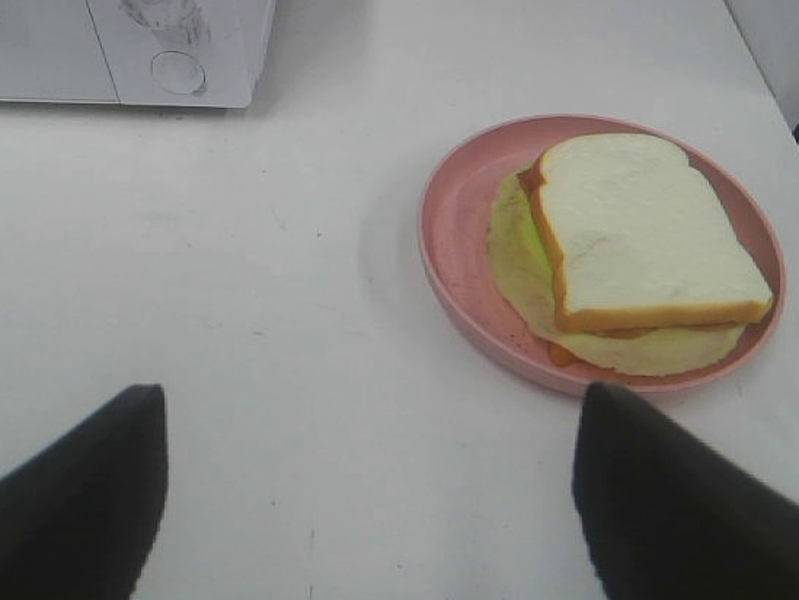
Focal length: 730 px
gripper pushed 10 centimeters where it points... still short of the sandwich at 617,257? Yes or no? Yes
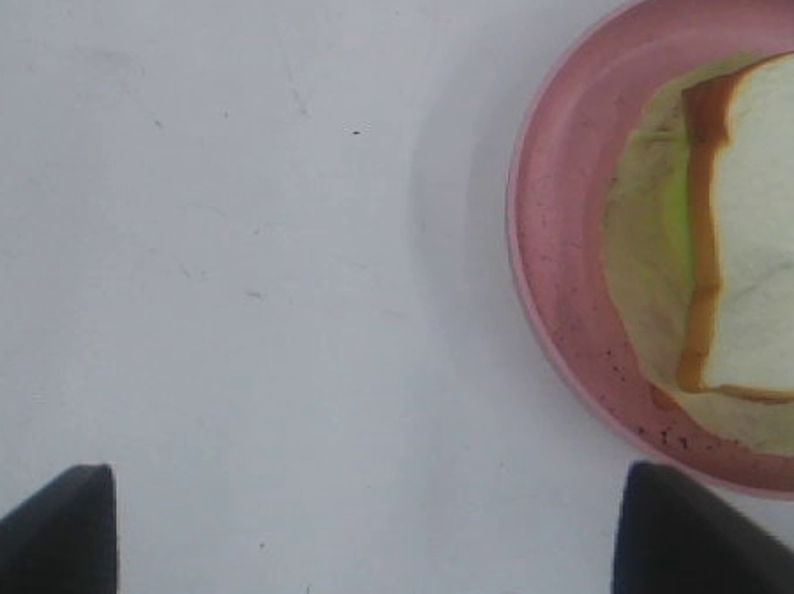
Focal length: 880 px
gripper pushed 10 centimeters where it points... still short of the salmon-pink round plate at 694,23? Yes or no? Yes
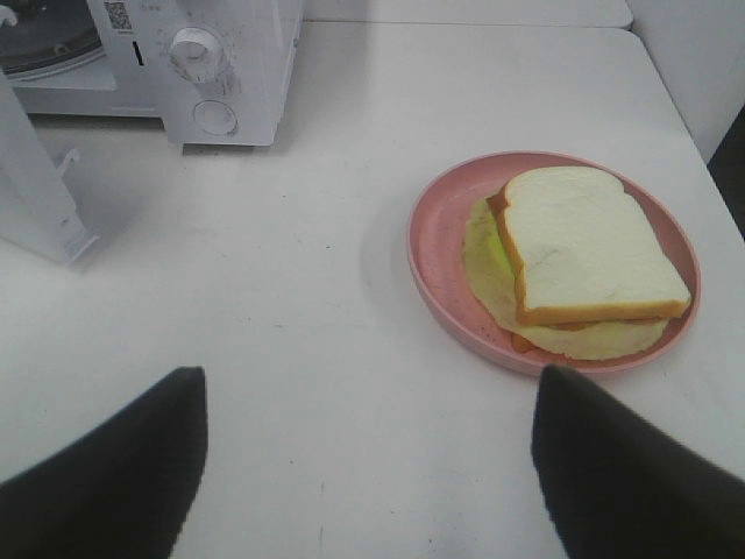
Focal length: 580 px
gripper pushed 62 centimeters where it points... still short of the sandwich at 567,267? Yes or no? No
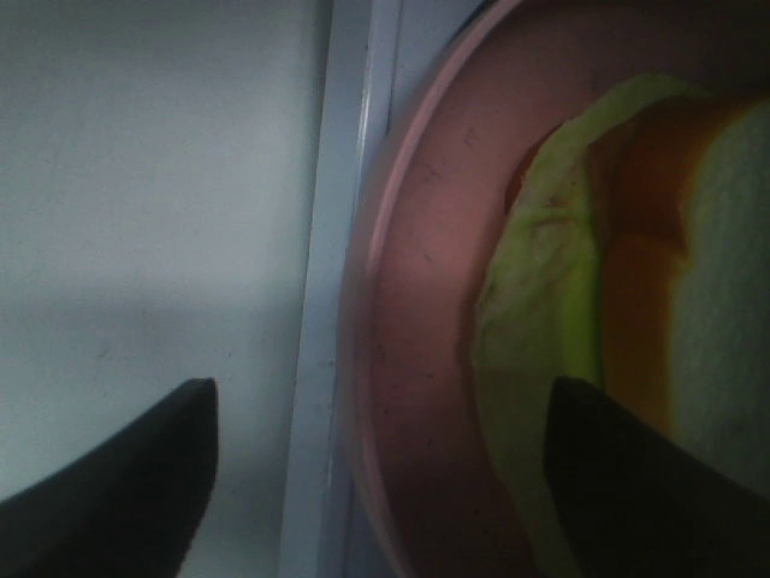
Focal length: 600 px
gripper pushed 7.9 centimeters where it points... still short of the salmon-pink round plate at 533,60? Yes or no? No
